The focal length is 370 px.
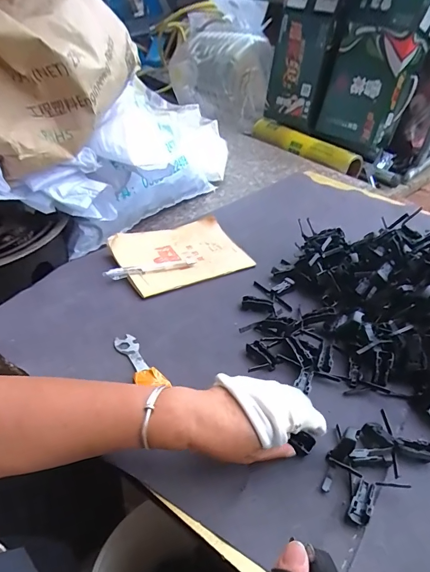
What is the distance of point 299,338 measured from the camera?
49.1cm

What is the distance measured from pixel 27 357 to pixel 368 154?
1.17 meters

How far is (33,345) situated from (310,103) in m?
1.22

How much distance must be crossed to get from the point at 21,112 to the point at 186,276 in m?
0.31

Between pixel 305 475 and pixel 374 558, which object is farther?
pixel 305 475

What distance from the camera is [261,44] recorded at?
1.33 m

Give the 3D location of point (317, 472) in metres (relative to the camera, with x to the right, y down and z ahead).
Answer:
(0.106, 0.196, 0.346)

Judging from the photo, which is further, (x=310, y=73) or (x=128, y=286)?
(x=310, y=73)

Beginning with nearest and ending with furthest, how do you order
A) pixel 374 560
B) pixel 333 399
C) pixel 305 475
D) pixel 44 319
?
pixel 374 560, pixel 305 475, pixel 333 399, pixel 44 319

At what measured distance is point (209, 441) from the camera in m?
0.30

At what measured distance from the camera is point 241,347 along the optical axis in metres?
0.50

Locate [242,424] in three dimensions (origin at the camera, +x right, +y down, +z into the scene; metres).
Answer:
(0.024, 0.125, 0.306)

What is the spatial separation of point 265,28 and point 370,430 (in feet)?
5.40

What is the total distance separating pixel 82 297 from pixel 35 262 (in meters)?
0.14

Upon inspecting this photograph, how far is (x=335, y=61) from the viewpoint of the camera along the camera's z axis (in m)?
1.30

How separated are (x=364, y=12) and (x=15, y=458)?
139.4 centimetres

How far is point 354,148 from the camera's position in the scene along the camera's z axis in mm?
1283

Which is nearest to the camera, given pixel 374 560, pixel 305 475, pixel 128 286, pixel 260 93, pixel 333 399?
pixel 374 560

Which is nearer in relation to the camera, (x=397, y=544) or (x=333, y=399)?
(x=397, y=544)

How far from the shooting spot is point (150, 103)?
3.887 ft

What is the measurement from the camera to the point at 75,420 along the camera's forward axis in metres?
0.29

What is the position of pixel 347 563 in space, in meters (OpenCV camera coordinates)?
(0.116, 0.244, 0.273)

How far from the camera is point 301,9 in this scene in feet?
4.27
